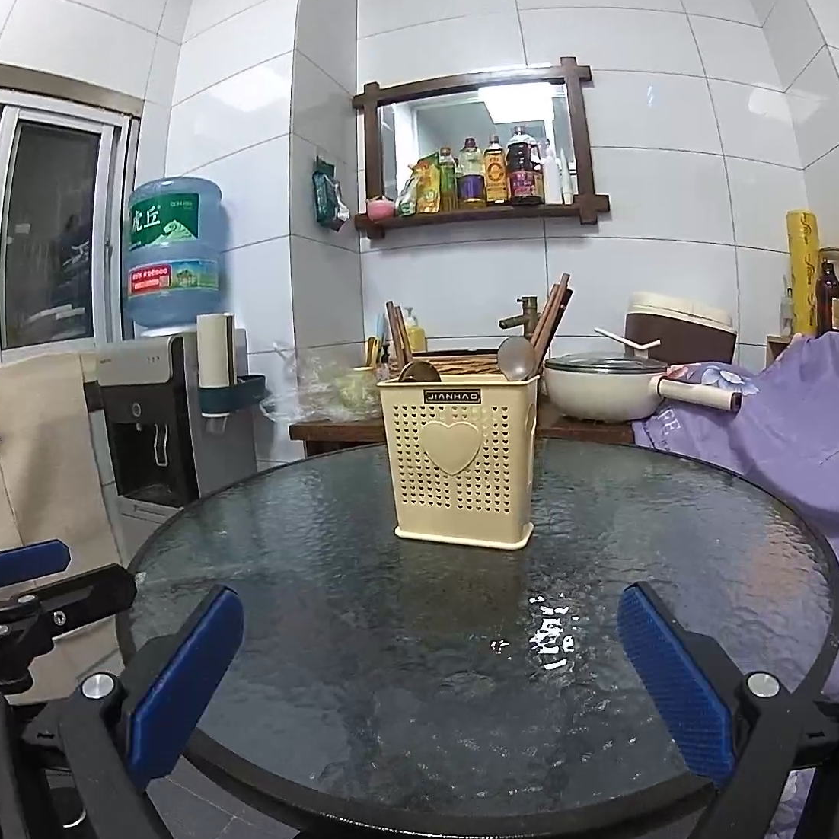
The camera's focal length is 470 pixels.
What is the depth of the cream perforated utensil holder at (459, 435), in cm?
44.7
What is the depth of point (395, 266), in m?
1.413
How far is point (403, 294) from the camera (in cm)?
142.9
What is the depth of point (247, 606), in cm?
35.0
